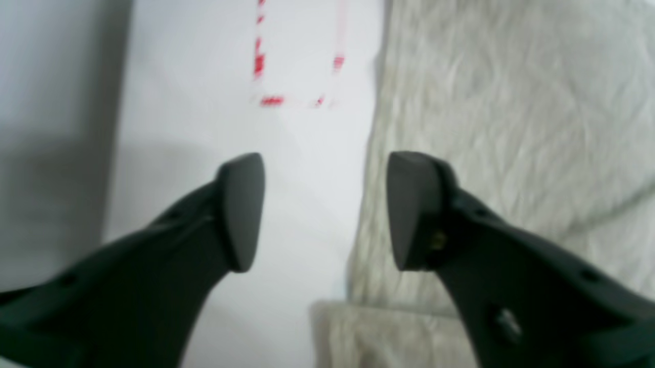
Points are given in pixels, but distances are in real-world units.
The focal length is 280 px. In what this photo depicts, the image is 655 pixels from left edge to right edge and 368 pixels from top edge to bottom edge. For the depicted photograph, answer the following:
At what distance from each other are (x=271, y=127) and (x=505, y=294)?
0.795 feet

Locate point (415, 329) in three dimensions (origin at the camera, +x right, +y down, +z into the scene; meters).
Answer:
(0.065, 0.113, 0.220)

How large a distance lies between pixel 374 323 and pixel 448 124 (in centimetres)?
17.6

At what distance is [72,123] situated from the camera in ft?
1.234

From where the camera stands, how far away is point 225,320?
25.9 centimetres

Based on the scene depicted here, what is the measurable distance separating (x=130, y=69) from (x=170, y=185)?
148mm

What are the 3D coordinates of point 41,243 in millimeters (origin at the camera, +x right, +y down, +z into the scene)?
(-393, 76, 368)

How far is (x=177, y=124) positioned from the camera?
0.291 m

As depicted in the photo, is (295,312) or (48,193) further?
(48,193)

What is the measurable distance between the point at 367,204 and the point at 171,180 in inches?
7.96

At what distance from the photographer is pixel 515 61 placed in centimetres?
22.6

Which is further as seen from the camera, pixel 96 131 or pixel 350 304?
pixel 96 131

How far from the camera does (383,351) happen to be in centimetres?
22.3

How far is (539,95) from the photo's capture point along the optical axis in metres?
0.219

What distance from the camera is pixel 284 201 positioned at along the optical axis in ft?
0.849

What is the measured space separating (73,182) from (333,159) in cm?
39.0

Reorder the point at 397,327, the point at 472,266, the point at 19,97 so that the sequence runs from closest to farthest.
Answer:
the point at 472,266 < the point at 397,327 < the point at 19,97

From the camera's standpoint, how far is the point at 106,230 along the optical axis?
0.962ft

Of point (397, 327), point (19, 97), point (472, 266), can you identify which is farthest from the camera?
point (19, 97)

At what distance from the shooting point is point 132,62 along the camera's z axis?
31.2cm

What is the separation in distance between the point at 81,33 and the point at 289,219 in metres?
0.401

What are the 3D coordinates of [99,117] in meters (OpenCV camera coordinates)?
(-0.331, -0.098, 0.389)
